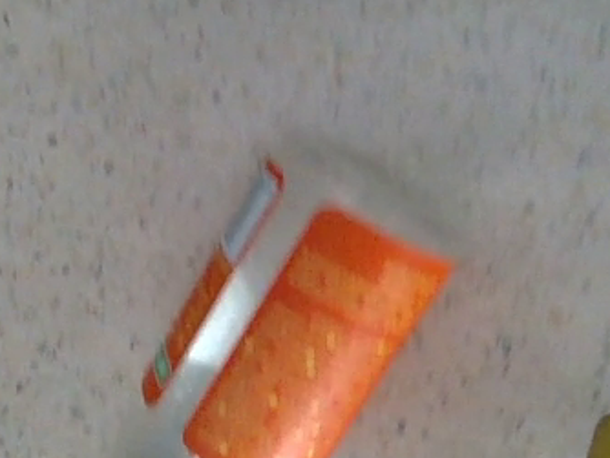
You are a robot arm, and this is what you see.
Q: Estimate, in the real 3D scene, the distance from the bottle located at (302, 364) to the spot at pixel (214, 210). I need it in m. Tell me briefly.
A: Best guess: 0.079 meters.
Q: The spot at pixel (214, 210) or the bottle located at (302, 364), farther from camera? Tell me briefly.
A: It's the spot at pixel (214, 210).
Q: The spot at pixel (97, 188) — depth (m)? Tell me briefly.
A: Depth: 0.244 meters.
Q: Please report the distance between the lens and the spot at pixel (201, 115). I need it in m. Tell me briefly.
A: Approximately 0.237 meters.
Q: The spot at pixel (291, 396) is how far from the camera (m)? Tell me briefly.
A: Its depth is about 0.179 meters.
Q: how far away is the spot at pixel (145, 316) from the camera in this shot
I need it in m. Tell me briefly.
A: Approximately 0.244 meters.
